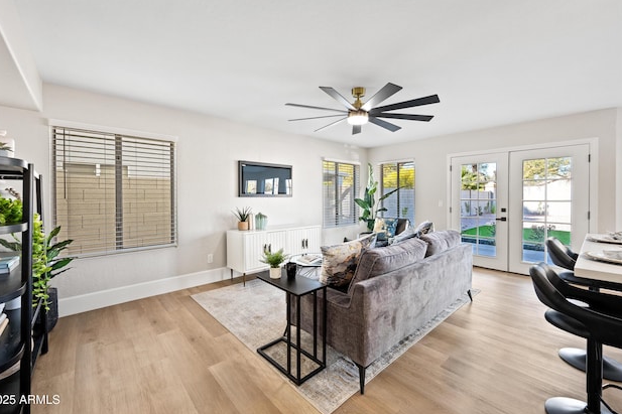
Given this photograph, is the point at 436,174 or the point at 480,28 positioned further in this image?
the point at 436,174

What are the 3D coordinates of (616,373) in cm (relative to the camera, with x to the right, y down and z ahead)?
(208, 113, 190)

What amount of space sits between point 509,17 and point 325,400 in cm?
272

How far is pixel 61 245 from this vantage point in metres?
2.29

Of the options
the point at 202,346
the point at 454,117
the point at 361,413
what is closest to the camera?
the point at 361,413

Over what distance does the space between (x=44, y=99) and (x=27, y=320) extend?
247 centimetres

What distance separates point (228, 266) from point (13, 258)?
2.55m

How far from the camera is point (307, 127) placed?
180 inches

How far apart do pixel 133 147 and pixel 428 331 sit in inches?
150

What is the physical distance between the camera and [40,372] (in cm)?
197

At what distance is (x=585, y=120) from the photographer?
377cm

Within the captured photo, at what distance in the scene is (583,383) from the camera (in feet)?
6.00

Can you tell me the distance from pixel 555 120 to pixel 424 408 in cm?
445

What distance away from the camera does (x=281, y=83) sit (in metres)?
2.86

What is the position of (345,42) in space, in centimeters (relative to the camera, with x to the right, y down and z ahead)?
(26, -127, 212)

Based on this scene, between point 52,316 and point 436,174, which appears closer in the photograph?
point 52,316

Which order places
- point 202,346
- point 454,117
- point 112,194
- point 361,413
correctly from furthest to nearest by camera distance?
point 454,117 > point 112,194 > point 202,346 > point 361,413

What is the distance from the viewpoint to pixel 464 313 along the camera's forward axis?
293 cm

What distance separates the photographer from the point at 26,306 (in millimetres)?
1456

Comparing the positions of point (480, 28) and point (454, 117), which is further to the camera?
point (454, 117)

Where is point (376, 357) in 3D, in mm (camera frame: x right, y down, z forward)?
(445, 1018, 1891)

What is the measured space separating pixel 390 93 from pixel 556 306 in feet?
5.94

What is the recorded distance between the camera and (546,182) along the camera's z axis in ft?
13.5
